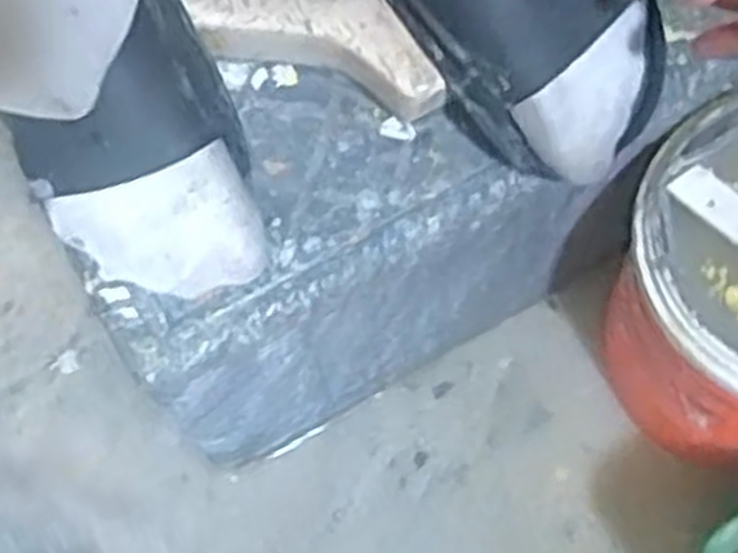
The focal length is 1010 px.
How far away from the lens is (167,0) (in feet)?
1.671

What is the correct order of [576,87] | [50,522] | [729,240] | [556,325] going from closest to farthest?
[576,87] → [729,240] → [50,522] → [556,325]

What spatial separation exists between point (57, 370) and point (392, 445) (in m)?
0.242

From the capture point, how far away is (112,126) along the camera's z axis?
47.8 cm

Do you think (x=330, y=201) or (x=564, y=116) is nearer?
(x=564, y=116)

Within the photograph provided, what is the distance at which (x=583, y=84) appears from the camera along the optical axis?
1.549 feet

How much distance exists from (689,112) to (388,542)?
0.326m

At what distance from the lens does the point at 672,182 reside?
1.754 feet

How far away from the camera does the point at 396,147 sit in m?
0.540

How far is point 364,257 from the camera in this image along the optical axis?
521mm

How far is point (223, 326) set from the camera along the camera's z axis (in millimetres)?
513

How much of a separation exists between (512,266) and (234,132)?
0.199 m

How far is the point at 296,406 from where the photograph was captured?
627 mm

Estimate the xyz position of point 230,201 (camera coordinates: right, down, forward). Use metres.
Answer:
(-0.067, -0.036, 0.498)

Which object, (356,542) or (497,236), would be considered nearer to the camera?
(497,236)

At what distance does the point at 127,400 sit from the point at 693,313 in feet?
1.258

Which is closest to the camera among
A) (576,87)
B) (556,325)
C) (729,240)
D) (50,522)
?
(576,87)

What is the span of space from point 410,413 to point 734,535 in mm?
236

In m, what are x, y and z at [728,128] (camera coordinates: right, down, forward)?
(0.200, -0.082, 0.562)

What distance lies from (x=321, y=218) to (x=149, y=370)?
11.7 cm

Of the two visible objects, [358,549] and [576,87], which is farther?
[358,549]

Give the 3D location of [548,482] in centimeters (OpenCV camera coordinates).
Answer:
(12.1, 13.8, 67.1)

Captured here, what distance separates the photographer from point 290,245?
52.1cm
